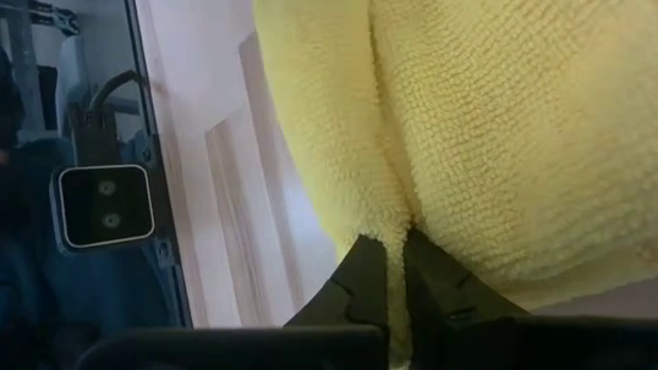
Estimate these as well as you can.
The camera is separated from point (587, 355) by 34mm.
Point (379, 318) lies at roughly 61mm from the camera.
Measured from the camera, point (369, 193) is 103mm away.
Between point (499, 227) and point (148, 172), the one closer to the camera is point (499, 227).
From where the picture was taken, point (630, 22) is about 76mm away.
